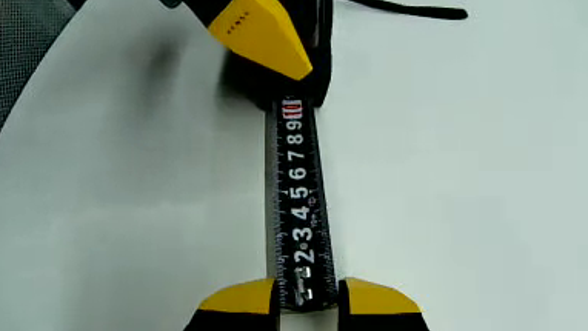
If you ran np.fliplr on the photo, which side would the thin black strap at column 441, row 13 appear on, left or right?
left
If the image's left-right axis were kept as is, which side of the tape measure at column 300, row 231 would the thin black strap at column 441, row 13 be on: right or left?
right
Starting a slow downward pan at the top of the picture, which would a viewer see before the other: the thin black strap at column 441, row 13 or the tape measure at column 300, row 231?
the thin black strap
